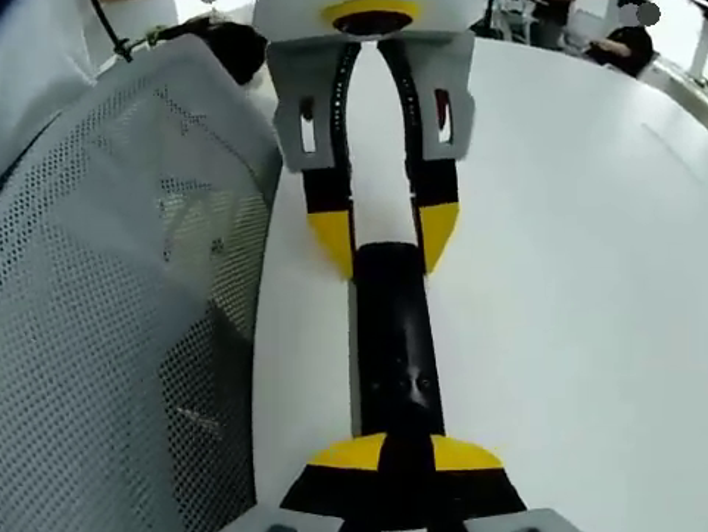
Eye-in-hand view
Give me the range from the camera to the remote control @ column 399, row 342. In cm, please. A rough figure will do.
The remote control @ column 399, row 342 has a depth from the camera of 14 cm.

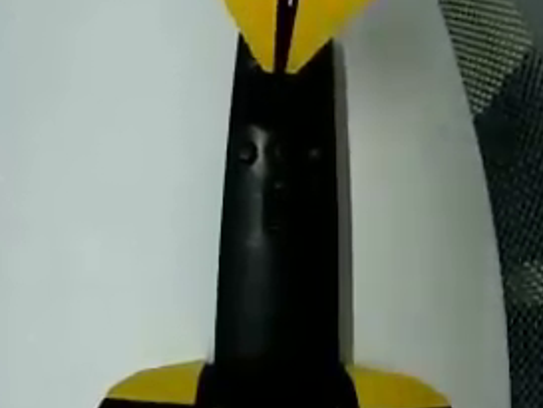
Give me the range from the camera to point column 82, row 277. In cm, please. A rough figure will do.
Point column 82, row 277 has a depth from the camera of 14 cm.

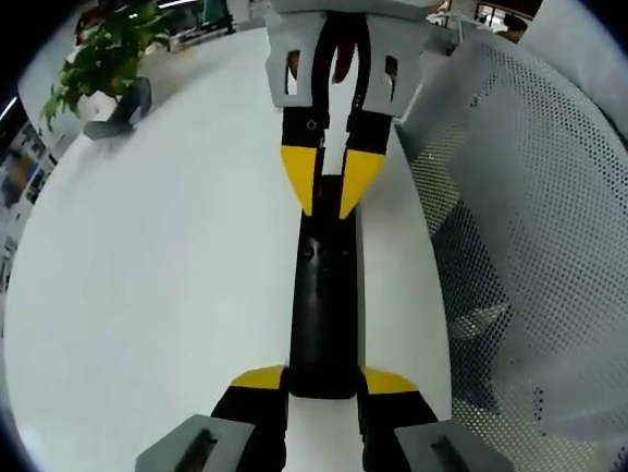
Give me the range from the camera to point column 416, row 229. In cm, please. A rough figure will do.
Point column 416, row 229 has a depth from the camera of 16 cm.

